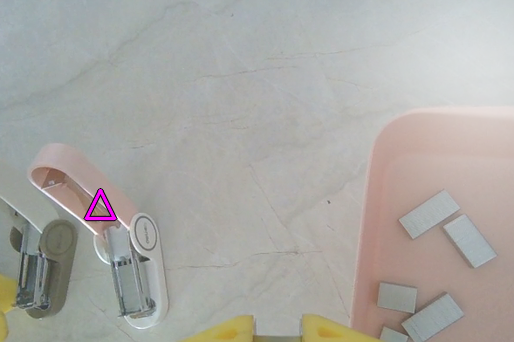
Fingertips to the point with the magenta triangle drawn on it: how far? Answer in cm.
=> approx. 12.9 cm
